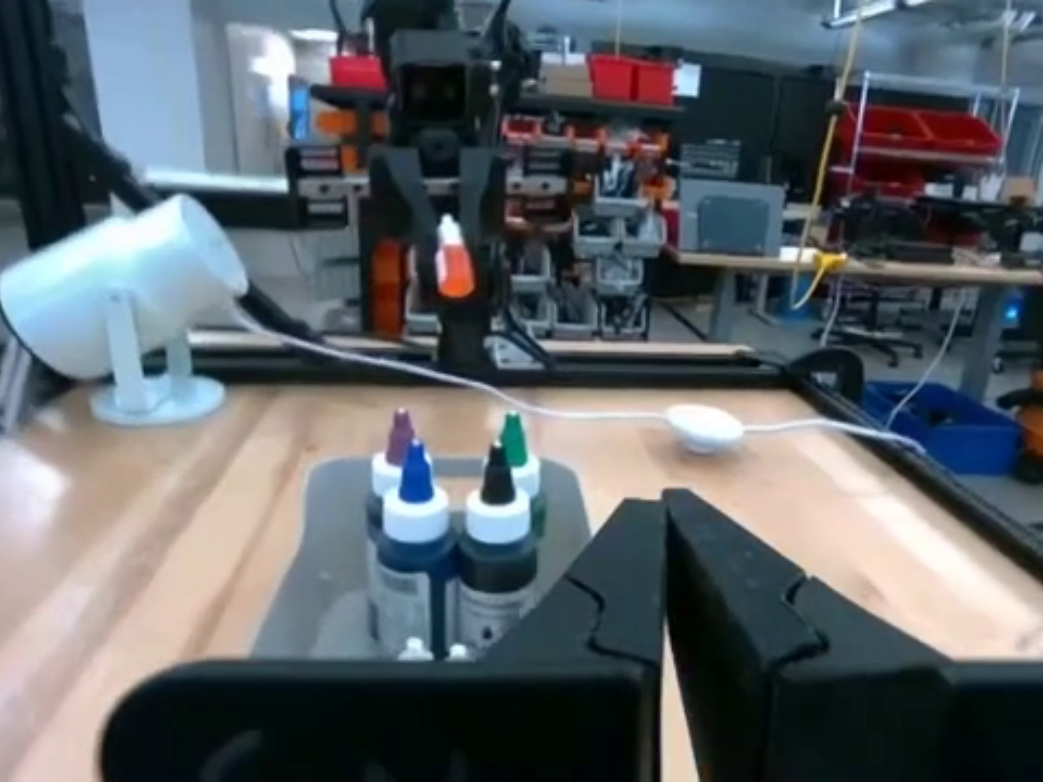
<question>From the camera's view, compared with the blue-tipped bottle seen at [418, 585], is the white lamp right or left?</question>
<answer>Left.</answer>
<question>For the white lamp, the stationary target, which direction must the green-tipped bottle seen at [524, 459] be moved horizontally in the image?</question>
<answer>Left.</answer>
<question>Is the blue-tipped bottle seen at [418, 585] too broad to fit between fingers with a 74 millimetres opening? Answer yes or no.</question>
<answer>No.</answer>
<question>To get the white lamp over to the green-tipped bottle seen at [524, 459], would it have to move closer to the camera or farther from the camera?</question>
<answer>Closer.</answer>
